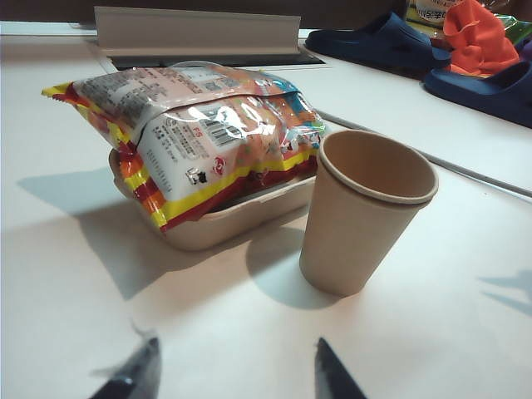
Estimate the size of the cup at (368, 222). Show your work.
Real span ≈ 11.0 cm
Endpoints: (356, 291), (384, 137)
Apparent span = √((384 − 356)² + (291 − 137)²) = 157 px
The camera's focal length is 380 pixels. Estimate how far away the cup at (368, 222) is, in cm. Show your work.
Depth = focal length × real span / apparent span = 380 × 11.0 / 157 = 26.6 cm
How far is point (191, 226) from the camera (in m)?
0.25
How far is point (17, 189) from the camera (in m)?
0.29
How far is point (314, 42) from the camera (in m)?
0.76
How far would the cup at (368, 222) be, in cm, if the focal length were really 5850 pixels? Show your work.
Depth = focal length × real span / apparent span = 5850 × 11.0 / 157 = 409.9 cm
